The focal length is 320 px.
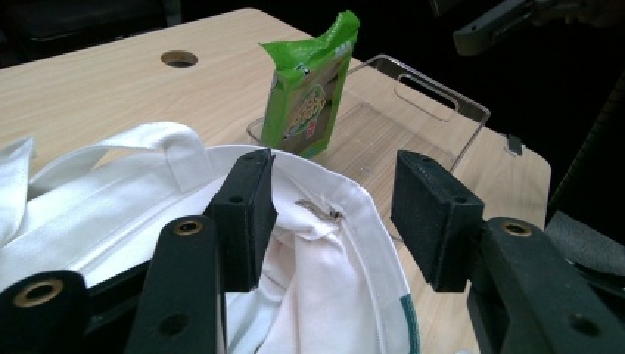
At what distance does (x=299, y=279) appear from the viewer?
22.0 centimetres

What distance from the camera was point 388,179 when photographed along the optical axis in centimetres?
37.7

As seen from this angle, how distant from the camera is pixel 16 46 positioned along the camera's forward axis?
77.6cm

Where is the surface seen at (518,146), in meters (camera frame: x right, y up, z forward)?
(0.311, 0.046, 0.482)

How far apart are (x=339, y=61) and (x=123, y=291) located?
0.826 feet

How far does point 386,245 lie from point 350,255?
0.104 feet

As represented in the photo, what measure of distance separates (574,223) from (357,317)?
4.939 ft

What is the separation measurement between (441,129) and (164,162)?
0.401 meters

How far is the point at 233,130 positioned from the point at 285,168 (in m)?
0.179

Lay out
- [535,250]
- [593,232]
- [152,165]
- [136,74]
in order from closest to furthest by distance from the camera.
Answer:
[535,250], [152,165], [136,74], [593,232]

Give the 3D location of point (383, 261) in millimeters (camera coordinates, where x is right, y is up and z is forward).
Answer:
(43, -51, 194)

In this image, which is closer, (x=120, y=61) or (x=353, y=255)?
(x=353, y=255)

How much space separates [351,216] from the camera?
21.5cm

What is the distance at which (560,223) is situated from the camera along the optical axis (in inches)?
50.42

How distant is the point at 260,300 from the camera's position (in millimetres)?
231

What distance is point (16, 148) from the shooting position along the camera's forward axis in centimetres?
22.1

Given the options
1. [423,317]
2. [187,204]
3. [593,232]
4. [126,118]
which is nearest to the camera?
[187,204]

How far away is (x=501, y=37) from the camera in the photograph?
0.647ft

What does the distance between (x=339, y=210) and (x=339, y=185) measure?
0.019 meters

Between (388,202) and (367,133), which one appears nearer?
(388,202)

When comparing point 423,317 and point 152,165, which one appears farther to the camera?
point 423,317

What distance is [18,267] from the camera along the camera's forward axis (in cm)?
15.7

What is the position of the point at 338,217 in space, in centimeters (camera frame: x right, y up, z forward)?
(1.8, -2.8, 22.5)
